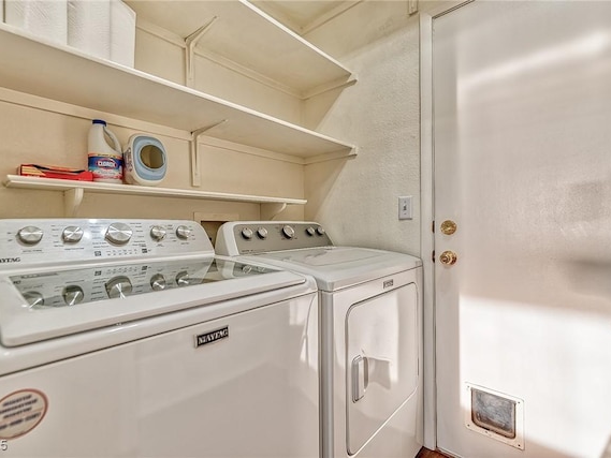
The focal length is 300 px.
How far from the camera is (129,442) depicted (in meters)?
0.56

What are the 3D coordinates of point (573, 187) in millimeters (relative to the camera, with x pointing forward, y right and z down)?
(1285, 1094, -171)

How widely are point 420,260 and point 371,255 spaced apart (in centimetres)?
31

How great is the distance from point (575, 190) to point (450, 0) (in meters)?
1.11

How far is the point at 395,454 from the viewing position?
137 centimetres

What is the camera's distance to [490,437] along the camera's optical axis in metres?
1.46

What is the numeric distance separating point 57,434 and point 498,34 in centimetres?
207

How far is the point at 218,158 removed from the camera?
1695 mm

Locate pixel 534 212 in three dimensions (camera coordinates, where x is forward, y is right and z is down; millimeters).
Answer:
(1368, 998, -71)

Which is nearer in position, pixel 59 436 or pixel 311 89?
pixel 59 436

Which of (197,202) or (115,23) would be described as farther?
(197,202)

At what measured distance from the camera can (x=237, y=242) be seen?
143 centimetres

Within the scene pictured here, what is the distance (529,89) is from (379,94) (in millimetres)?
731

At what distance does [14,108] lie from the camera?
3.41 ft

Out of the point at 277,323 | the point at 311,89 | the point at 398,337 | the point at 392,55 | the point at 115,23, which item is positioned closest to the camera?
the point at 277,323

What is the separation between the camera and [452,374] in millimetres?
1572

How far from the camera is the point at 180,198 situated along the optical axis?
5.01 ft

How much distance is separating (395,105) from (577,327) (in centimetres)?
135

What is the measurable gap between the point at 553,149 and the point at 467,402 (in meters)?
1.24

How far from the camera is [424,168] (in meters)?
1.65

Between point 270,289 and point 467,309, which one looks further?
point 467,309

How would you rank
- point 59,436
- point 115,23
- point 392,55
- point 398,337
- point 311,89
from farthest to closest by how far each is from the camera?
1. point 311,89
2. point 392,55
3. point 398,337
4. point 115,23
5. point 59,436

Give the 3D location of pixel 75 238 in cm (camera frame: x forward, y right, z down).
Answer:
(100, -80, 3)
